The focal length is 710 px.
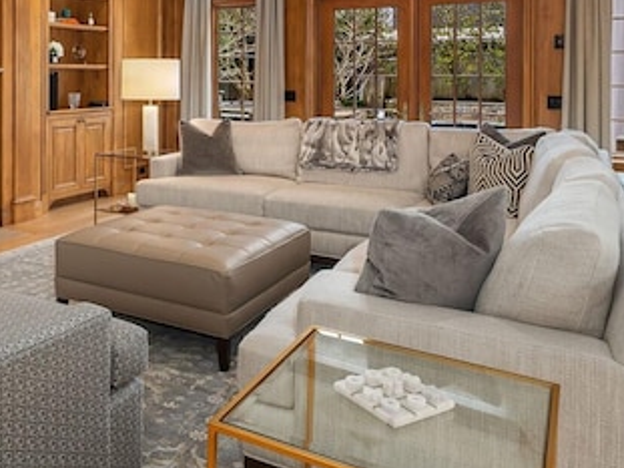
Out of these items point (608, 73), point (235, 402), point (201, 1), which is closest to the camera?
point (235, 402)

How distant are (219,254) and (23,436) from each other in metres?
1.53

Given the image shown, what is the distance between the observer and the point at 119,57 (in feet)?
22.5

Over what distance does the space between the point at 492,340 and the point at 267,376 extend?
58 cm

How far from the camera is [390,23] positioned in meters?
6.75

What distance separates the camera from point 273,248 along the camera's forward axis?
11.1ft

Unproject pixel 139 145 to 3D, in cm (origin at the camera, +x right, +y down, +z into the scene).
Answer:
(-184, -94, 734)

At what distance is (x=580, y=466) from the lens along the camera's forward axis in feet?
5.77

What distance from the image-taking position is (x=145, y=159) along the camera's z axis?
231 inches

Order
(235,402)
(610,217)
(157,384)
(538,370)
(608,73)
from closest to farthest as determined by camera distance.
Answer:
(235,402), (538,370), (610,217), (157,384), (608,73)

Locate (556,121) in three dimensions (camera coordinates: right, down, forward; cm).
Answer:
(198, -95, 626)

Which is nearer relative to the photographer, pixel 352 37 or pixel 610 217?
pixel 610 217

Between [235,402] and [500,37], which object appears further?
[500,37]

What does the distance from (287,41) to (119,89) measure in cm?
178

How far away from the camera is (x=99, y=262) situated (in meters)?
3.17

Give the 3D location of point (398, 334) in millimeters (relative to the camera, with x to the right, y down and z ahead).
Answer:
(208, 250, 1914)

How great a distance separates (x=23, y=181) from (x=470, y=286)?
473 centimetres

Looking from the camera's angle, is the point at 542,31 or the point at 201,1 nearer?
the point at 542,31

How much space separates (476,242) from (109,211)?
3854mm

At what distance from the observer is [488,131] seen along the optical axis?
449 centimetres

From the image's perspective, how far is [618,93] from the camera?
20.5ft

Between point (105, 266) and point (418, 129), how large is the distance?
2653 mm

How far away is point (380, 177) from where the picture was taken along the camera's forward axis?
16.5 ft
